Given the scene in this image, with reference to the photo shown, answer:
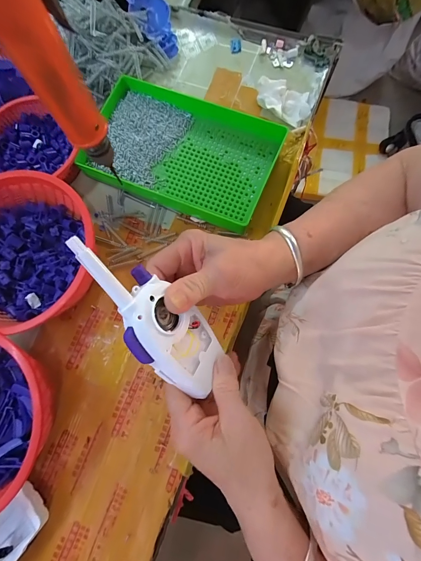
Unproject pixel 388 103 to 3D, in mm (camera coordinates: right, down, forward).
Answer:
(743, -738, 1256)

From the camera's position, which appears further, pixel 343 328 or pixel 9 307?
pixel 9 307

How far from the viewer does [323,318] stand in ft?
0.846

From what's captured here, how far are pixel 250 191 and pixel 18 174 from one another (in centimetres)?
27.8

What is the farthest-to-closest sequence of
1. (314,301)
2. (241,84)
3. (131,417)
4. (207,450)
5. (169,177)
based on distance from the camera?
(241,84) → (169,177) → (131,417) → (314,301) → (207,450)

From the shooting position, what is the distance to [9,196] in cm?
34.9

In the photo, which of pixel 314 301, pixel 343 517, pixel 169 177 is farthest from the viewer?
pixel 169 177

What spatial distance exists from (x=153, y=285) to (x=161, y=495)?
24.2 centimetres

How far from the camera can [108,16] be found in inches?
15.36

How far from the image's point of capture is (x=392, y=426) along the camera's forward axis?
177mm

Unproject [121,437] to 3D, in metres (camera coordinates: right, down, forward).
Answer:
(-0.102, 0.179, 0.327)

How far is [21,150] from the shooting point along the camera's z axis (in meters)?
0.397

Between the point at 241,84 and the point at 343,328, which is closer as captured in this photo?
the point at 343,328

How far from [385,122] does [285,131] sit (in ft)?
3.404

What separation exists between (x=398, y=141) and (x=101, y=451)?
1.342 metres

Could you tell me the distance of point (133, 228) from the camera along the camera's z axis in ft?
1.273

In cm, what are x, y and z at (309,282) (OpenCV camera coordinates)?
(10.7, 0.2, 32.1)

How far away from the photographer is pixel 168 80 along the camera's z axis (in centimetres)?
44.4

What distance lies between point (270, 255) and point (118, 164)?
0.256 metres

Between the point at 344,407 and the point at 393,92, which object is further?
the point at 393,92

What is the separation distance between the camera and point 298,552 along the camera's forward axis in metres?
0.218

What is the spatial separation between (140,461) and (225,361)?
0.568ft

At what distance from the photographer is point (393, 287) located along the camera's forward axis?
20.3cm
